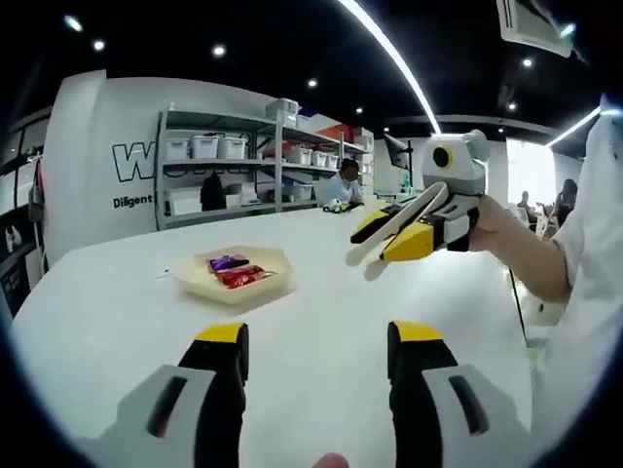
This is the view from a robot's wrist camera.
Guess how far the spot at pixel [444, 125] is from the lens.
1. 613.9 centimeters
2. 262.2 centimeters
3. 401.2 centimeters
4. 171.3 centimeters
3
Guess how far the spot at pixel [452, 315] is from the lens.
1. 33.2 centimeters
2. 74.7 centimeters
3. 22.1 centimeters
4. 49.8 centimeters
3
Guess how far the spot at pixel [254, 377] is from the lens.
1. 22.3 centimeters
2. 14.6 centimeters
2
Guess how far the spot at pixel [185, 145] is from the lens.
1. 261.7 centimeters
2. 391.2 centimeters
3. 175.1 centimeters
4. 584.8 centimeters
3
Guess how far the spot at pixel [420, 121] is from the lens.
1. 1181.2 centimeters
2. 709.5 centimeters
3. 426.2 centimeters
3
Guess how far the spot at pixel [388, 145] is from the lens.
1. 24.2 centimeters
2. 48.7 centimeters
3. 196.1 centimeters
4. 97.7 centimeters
3
